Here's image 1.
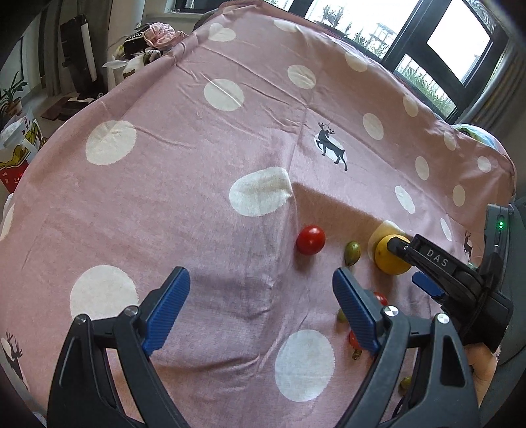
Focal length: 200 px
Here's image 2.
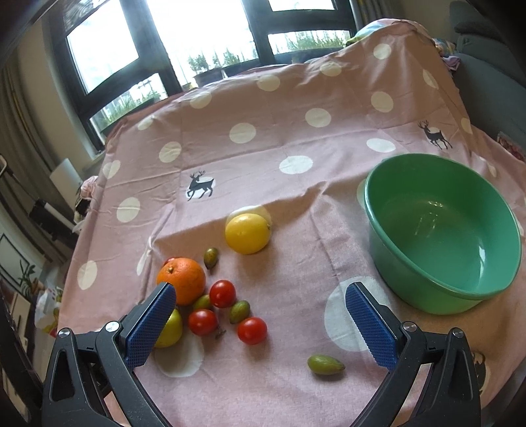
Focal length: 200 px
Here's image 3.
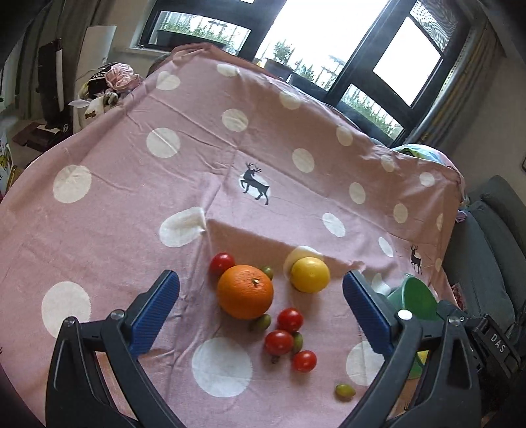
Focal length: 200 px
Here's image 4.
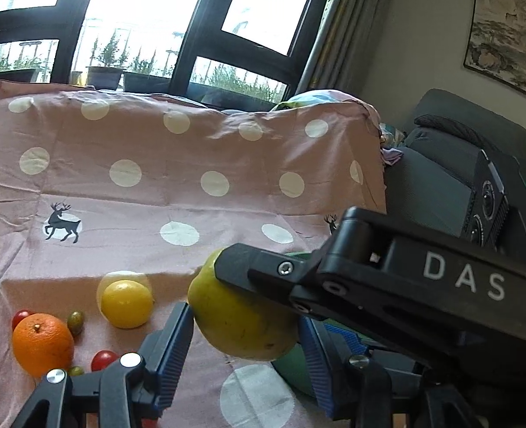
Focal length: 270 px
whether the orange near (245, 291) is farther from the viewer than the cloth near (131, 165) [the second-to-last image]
No
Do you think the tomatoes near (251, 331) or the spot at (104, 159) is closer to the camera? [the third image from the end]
The tomatoes near (251, 331)
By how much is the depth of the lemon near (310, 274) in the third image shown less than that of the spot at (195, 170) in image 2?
19.0 cm
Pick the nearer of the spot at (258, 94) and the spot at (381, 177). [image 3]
The spot at (258, 94)
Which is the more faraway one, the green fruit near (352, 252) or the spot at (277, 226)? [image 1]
The green fruit near (352, 252)
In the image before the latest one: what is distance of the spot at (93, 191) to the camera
20.7 cm
